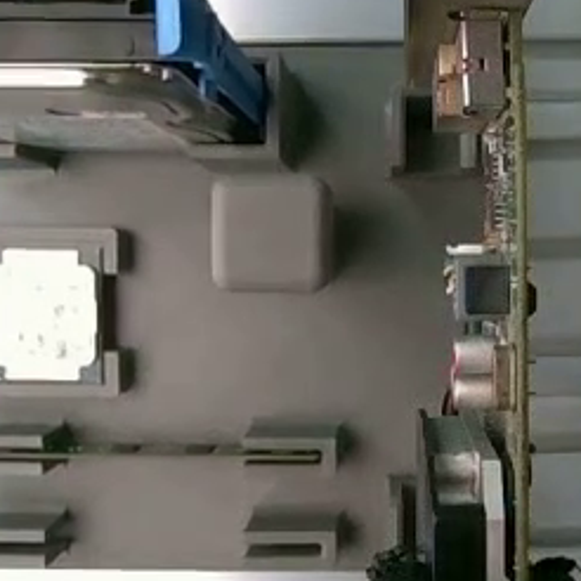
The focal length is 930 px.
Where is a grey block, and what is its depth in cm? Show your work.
Position in the image: (272, 220)
Endpoints: (211, 233), (331, 233)
Size in pixels = 331 - 211 = 120 px
Actual size ~ 3.0 cm
Depth = focal length * actual size / size in pixels = 930 * 3.0 / 120 = 23.2 cm
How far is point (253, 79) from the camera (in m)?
0.309
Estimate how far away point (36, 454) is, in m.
0.345
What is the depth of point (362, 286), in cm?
37.2
